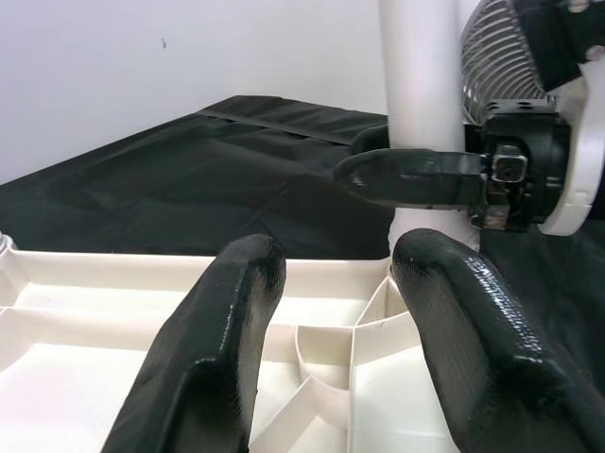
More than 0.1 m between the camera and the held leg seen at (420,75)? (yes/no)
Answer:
Yes
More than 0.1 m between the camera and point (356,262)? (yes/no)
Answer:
Yes
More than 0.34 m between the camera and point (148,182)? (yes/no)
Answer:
Yes
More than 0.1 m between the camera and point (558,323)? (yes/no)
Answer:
Yes
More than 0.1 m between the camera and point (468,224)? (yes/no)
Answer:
Yes
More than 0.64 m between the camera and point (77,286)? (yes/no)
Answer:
No
